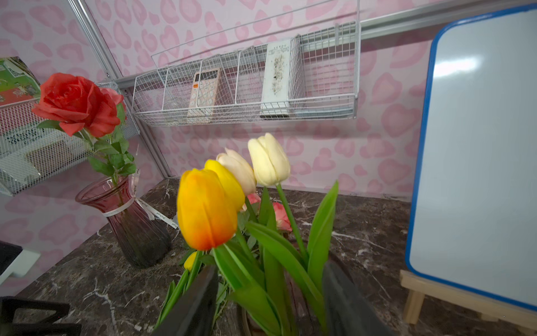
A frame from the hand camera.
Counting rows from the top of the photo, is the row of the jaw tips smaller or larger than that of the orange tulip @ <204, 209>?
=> larger
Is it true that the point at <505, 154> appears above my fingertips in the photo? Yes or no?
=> yes
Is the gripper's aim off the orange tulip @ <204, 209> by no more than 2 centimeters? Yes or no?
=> no
